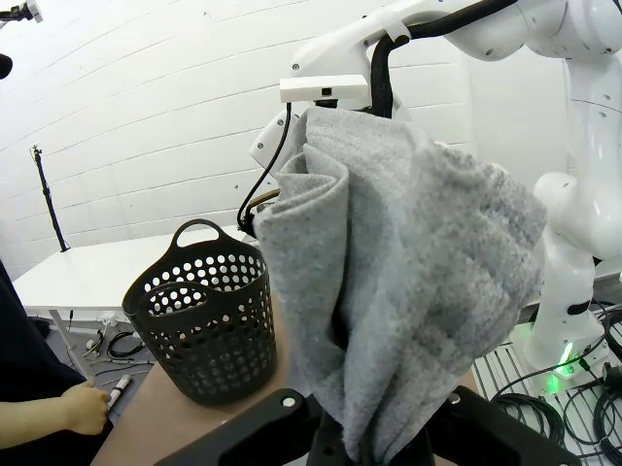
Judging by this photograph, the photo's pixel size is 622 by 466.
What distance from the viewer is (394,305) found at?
0.214 ft

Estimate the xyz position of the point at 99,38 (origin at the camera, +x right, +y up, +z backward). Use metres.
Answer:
(-1.173, 1.112, -1.479)

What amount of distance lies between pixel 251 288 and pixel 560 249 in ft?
1.796

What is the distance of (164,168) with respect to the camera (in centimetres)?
174.3

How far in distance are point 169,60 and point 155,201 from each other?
2.514 feet

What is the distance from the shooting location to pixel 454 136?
1.609 metres

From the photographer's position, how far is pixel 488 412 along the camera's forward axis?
81 mm

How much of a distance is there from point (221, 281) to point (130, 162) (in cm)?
145.8

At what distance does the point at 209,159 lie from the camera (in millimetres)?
1705

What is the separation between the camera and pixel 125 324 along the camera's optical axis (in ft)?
6.672

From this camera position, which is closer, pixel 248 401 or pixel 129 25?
pixel 248 401

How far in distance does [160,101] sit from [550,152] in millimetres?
2065

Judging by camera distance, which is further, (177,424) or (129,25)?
(129,25)

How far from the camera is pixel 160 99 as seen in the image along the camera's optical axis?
1.609 meters

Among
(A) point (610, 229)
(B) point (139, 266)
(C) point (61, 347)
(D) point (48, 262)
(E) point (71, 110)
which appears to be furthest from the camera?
(C) point (61, 347)

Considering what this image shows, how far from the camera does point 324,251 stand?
0.244ft

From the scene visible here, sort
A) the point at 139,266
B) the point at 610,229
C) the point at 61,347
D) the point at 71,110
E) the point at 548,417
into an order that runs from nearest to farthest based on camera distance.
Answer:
the point at 610,229 < the point at 548,417 < the point at 139,266 < the point at 71,110 < the point at 61,347

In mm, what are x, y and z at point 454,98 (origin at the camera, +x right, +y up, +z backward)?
(712, 688, -1543)

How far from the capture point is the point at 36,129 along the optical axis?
171.4 cm

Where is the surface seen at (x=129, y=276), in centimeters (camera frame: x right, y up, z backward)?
(-60.5, -12.9, -106.9)

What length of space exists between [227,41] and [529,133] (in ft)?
5.168

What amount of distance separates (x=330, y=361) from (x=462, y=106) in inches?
70.18

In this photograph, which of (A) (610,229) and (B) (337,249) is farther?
(A) (610,229)
